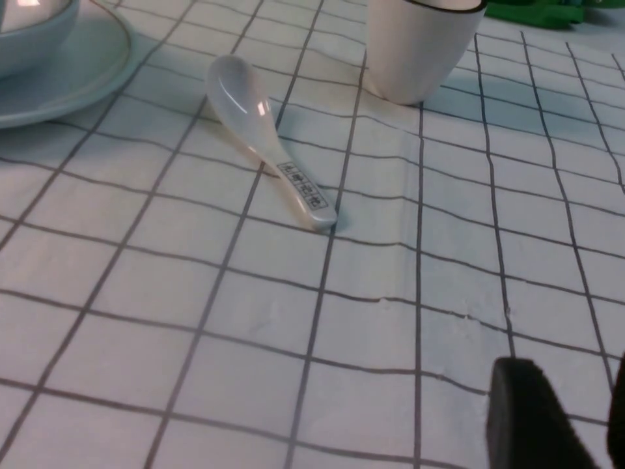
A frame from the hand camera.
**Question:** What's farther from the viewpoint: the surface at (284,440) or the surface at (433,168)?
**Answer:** surface at (433,168)

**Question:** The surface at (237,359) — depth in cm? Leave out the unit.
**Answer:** 25.2

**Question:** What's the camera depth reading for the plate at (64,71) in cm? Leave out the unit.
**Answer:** 37.3

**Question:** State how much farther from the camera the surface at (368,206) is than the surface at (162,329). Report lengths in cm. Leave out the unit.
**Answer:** 8.0

